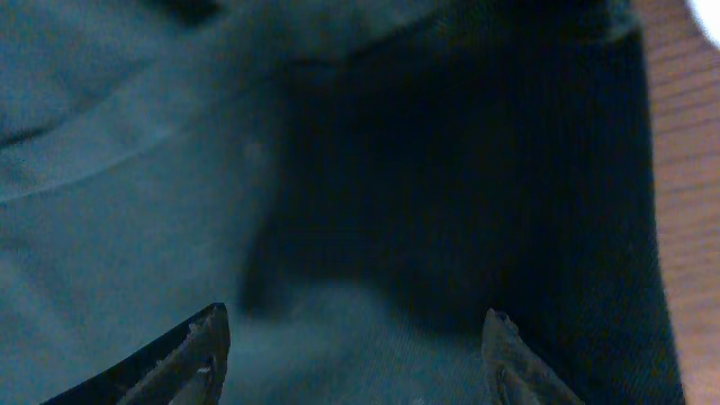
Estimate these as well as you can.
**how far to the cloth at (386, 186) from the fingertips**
4.0 centimeters

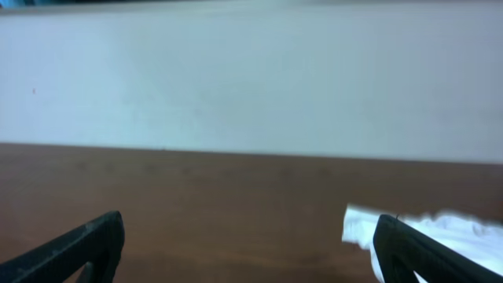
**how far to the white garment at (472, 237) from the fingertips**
43.1 centimeters

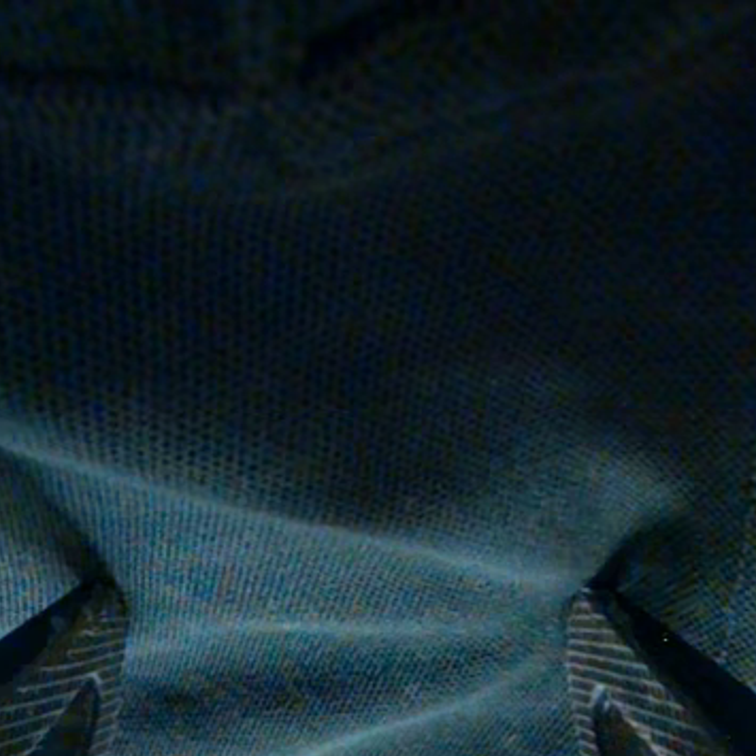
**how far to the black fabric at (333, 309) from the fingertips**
4.9 centimeters

